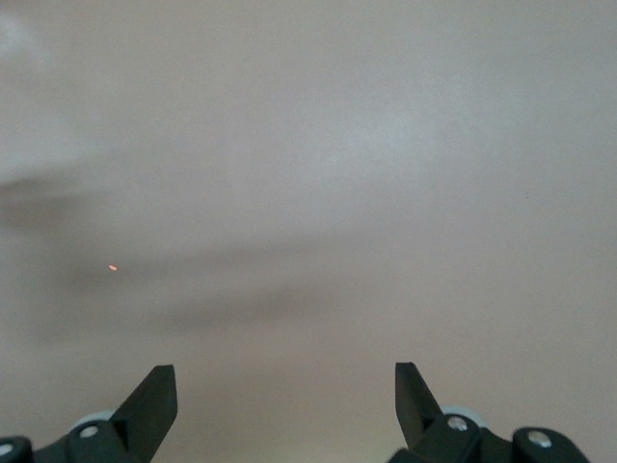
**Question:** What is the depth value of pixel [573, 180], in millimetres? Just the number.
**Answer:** 589

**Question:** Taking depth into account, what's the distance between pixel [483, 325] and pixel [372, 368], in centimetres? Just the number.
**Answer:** 20.3

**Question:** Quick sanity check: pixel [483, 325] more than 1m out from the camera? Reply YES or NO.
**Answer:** NO

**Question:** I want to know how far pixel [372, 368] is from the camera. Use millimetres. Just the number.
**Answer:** 649

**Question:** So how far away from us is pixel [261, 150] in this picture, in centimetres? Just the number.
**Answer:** 60.8

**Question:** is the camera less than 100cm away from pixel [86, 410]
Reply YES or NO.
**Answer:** YES

